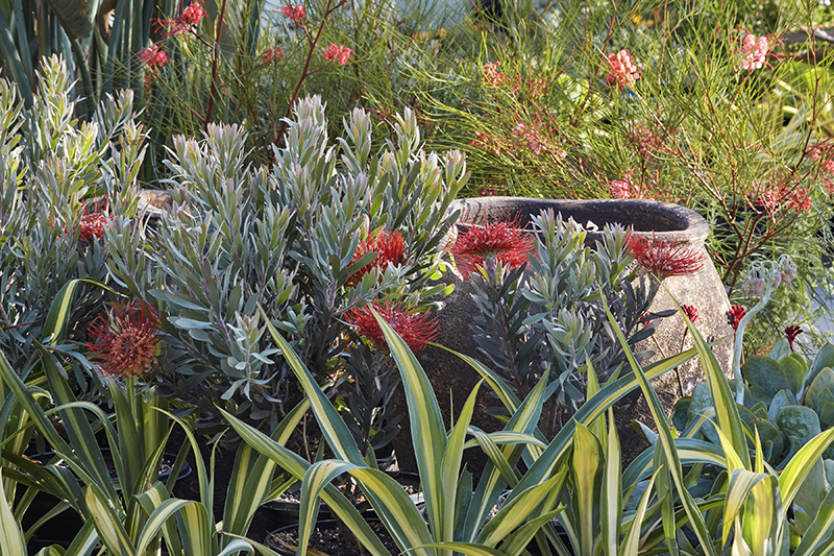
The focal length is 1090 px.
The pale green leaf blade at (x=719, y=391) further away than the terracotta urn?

No.

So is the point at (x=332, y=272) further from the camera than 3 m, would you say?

No.

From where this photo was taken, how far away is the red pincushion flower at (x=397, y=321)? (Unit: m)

1.60

